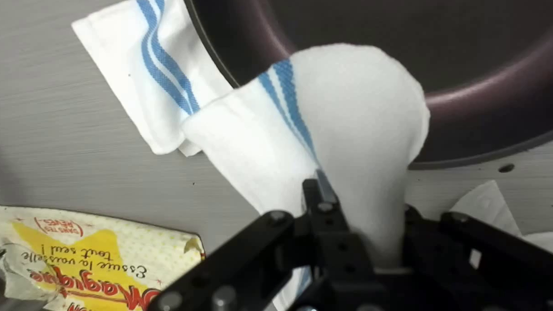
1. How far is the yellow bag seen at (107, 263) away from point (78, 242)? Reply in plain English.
I'd say 58 millimeters.
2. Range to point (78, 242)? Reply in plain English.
It's about 538 millimeters away.
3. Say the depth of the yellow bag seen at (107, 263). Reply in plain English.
The yellow bag seen at (107, 263) sits about 540 millimeters away.
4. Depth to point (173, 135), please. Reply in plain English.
It's roughly 363 millimeters from the lens.
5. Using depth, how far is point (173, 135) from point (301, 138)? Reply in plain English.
About 245 millimeters apart.
